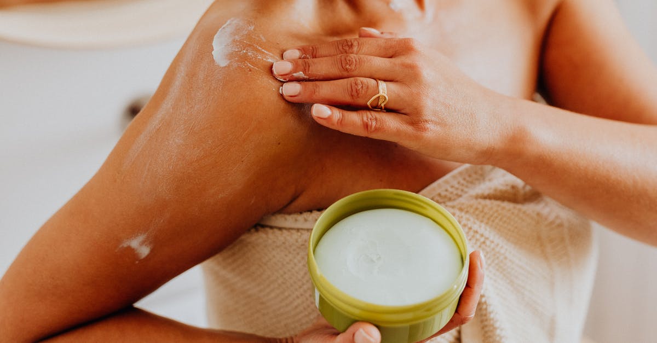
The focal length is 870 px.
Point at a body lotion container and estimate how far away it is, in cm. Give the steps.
Location: (382, 314)
Edge pixels: (358, 193), (414, 340)
Size in the image = sqrt((414 - 358)^2 + (340 - 193)^2) = 157 px
Physical size: about 10.0 cm
Distance from the camera = focal length * physical size / size in the image = 870 * 10.0 / 157 = 55.4 cm
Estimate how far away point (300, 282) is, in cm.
71.1
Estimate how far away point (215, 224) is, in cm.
63.4
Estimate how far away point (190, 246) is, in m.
0.639
